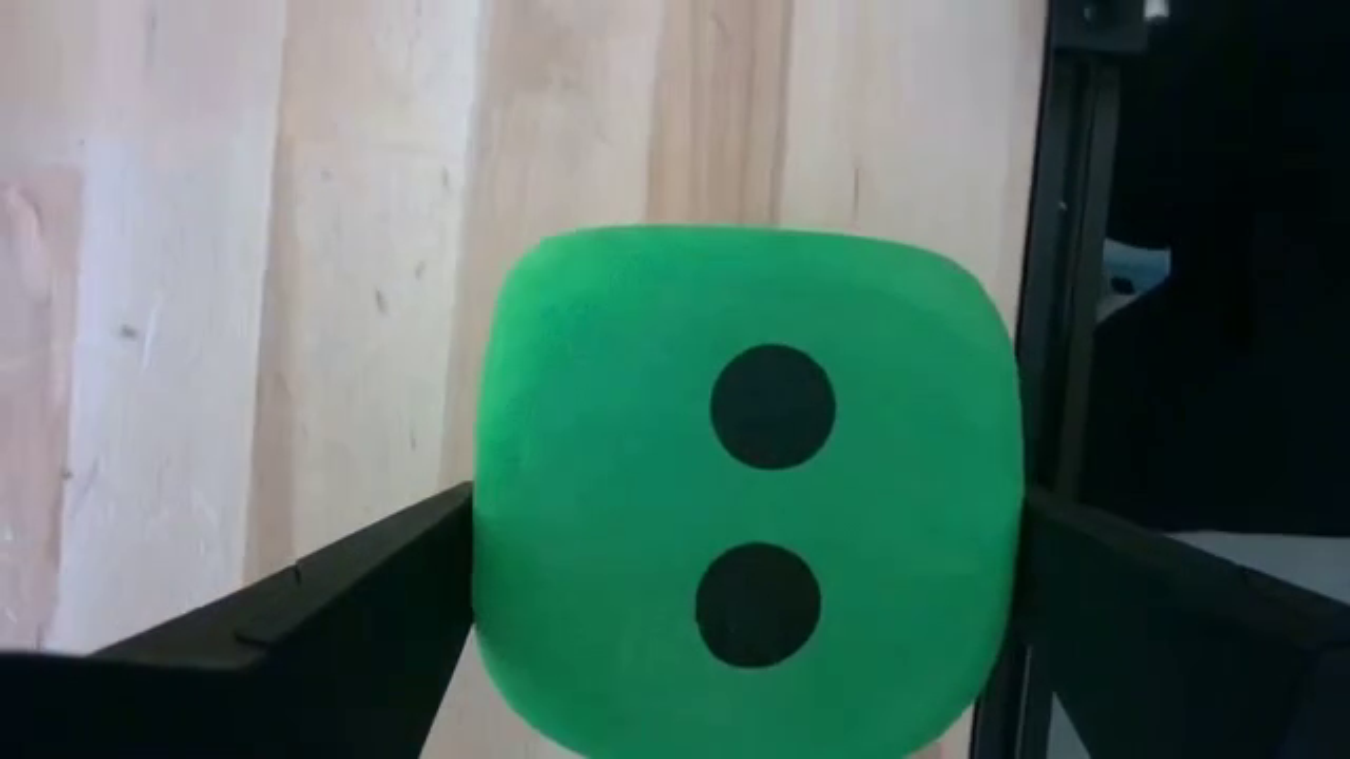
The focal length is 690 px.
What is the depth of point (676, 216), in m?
0.170
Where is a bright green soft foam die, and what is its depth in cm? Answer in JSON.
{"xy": [747, 492], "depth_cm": 9.0}
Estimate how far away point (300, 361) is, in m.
0.166
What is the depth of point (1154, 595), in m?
0.074
